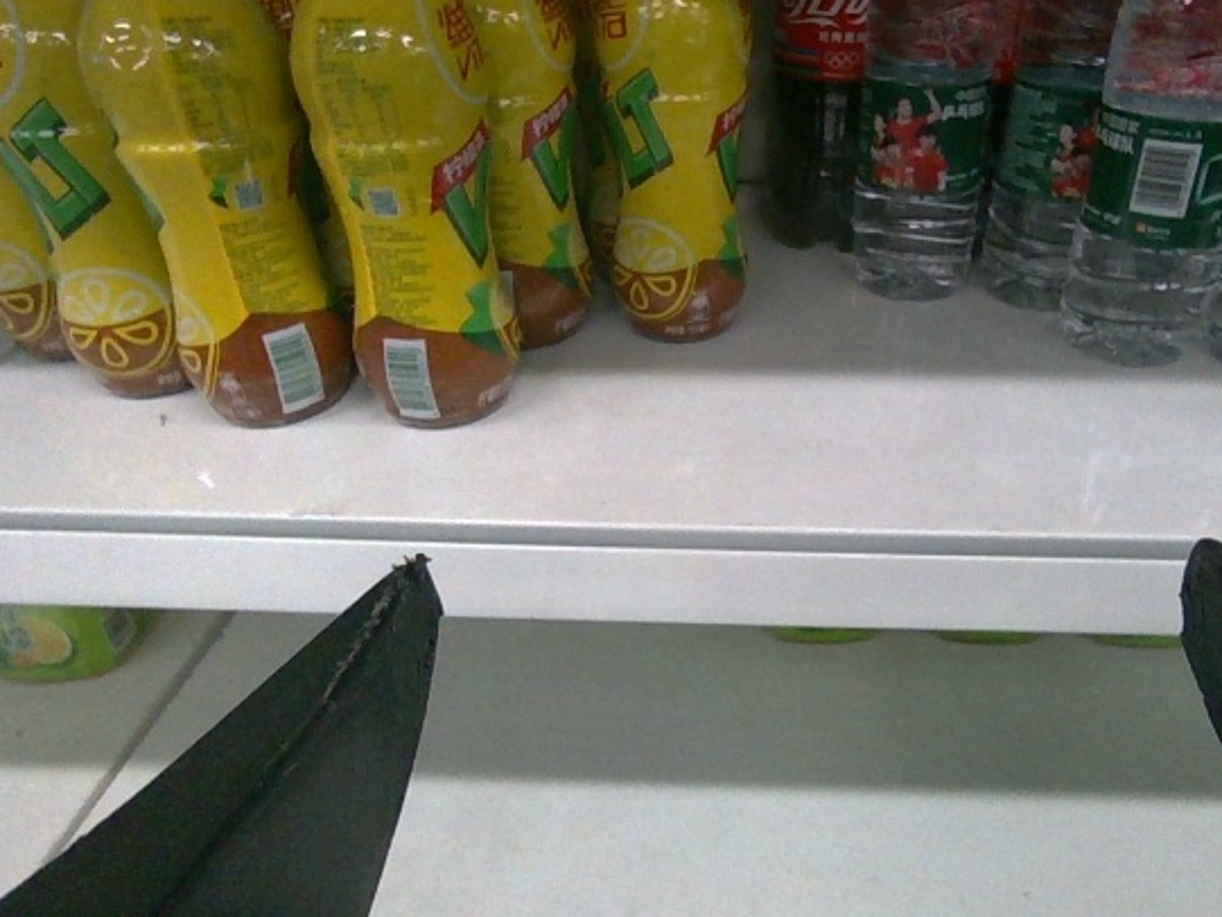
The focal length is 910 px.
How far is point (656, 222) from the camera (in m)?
0.42
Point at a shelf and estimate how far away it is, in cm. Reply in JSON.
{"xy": [726, 443], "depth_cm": 38.0}
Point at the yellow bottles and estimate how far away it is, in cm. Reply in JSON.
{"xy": [412, 147], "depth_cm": 32.1}
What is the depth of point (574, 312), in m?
0.45
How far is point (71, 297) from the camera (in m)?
0.38
